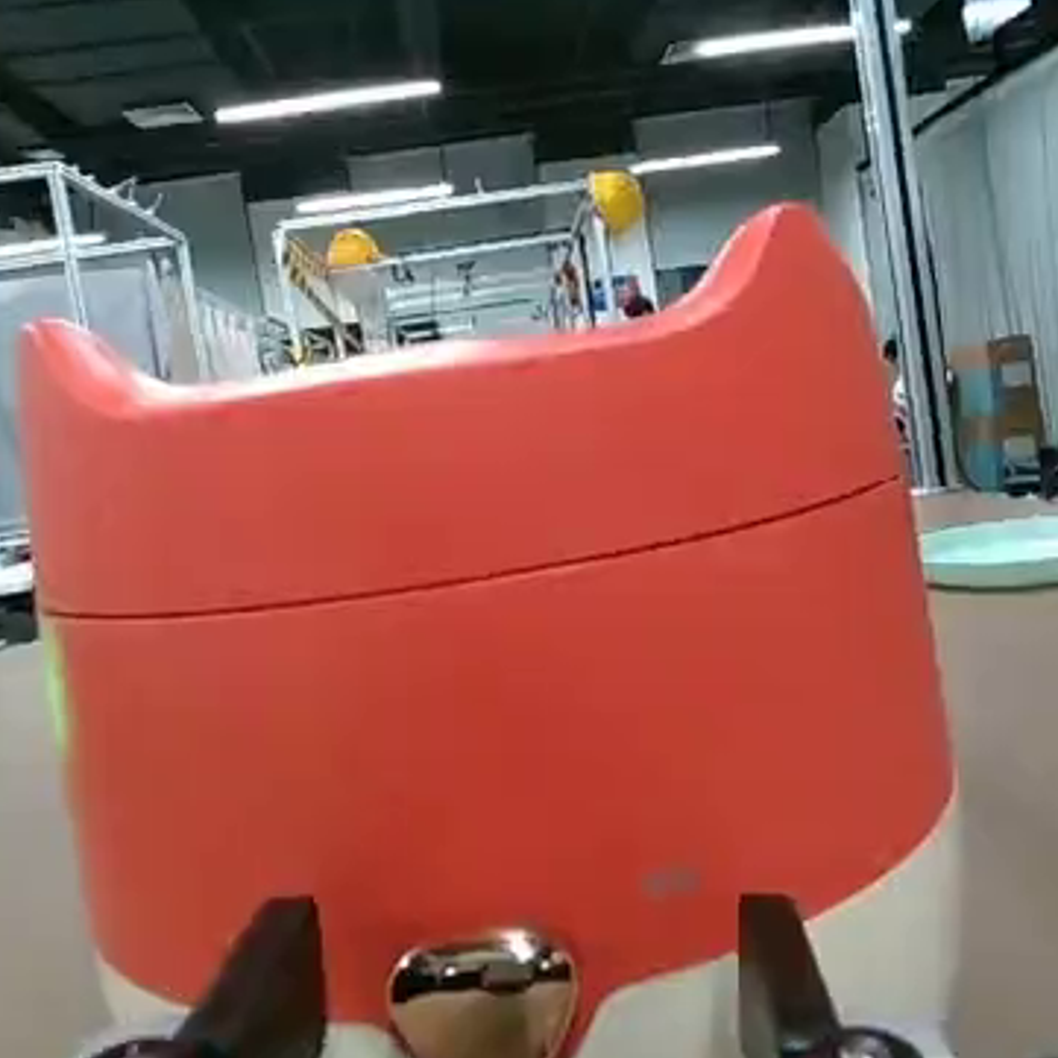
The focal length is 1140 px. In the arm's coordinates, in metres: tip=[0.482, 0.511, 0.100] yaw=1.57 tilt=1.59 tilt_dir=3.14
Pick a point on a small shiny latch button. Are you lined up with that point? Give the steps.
Small shiny latch button: pixel (485, 1009)
Where the gripper would land if lowered vertically: (536, 930)
Error right in the image ≈ -0.009 m
Error up in the image ≈ -0.002 m
Image right, in the arm's axes = (cos(yaw), sin(yaw)) = (cos(1.57), sin(1.57)) = (0.001, 1.000)
Image up, in the arm's axes = (-sin(yaw), cos(yaw)) = (-1.000, 0.001)
Move = error right * image right + error up * image up = -0.009 * (0.001, 1.000) + (-0.002) * (-1.000, 0.001) = (0.002, -0.009) m
Goal = tip + move = (0.482, 0.511) + (0.002, -0.009) = (0.484, 0.502) m
Length of the move = sqrt(0.002^2 + (-0.009)^2) = 0.009 m
Lined up (within 0.02 m)? 0.009 < 0.02, so yes
